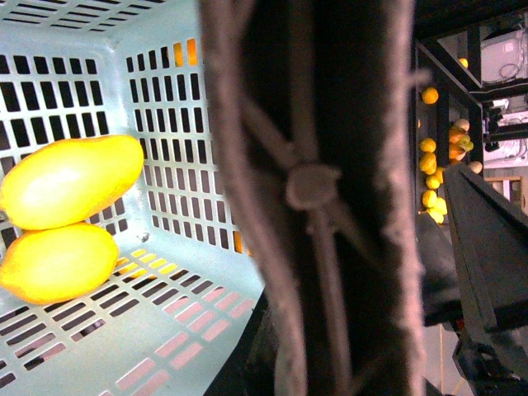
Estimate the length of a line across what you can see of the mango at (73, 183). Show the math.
Actual span ≈ 6.1 cm
Edge pixels: (57, 141), (86, 218)
Apparent span = √((86 − 57)² + (218 − 141)²) = 82 px
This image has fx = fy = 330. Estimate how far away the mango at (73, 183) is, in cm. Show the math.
Depth = focal length × actual span / apparent span = 330 × 6.1 / 82 = 24.5 cm
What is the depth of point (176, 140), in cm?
29.4
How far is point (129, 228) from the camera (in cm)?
34.0
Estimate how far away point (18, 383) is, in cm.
20.1
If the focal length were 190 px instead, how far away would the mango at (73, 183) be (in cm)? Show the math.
Depth = focal length × actual span / apparent span = 190 × 6.1 / 82 = 14.1 cm
